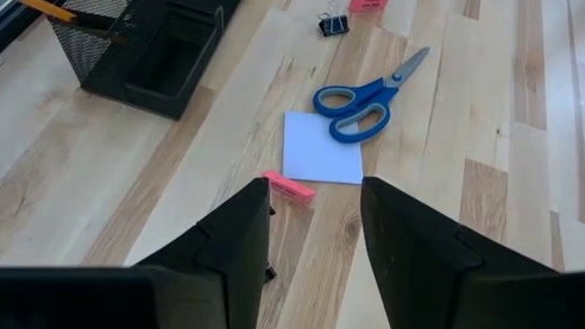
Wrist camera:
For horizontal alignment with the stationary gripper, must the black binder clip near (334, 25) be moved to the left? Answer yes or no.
yes
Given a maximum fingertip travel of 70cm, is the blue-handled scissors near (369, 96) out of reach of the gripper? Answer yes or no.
no
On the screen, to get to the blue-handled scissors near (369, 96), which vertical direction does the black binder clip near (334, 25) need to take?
down
